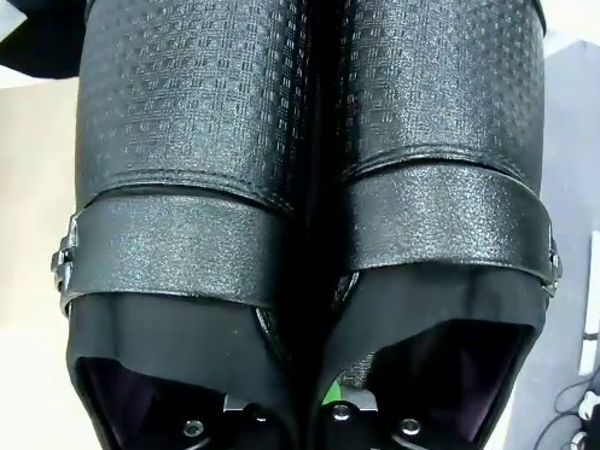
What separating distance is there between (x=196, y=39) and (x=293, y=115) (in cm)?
3.1

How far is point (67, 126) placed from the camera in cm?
30.0

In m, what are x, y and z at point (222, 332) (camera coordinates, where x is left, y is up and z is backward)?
(0.017, -0.024, -0.093)

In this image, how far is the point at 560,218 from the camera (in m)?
1.238

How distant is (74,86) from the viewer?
302 mm

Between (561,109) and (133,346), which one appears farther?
(561,109)

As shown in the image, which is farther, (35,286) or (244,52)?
(35,286)

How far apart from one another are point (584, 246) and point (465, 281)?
1.478 m

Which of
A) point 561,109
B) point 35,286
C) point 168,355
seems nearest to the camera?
point 168,355

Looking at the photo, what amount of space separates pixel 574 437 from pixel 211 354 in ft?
5.662

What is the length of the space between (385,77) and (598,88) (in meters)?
1.608

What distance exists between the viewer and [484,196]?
92 mm

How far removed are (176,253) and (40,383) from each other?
0.300 meters

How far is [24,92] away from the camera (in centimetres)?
29.8

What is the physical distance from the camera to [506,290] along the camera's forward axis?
9.0cm

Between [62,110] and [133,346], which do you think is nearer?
[133,346]

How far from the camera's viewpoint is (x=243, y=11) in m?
0.100

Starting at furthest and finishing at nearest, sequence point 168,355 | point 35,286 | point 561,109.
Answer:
1. point 561,109
2. point 35,286
3. point 168,355

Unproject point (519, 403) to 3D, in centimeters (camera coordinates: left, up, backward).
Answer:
(-74.1, -58.8, -125.4)

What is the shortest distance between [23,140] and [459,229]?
1.099 ft

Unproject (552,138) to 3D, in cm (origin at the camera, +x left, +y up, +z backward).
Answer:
(-81.0, 28.5, -122.9)

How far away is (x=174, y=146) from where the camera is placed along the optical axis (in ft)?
0.324

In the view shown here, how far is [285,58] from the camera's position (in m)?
0.107
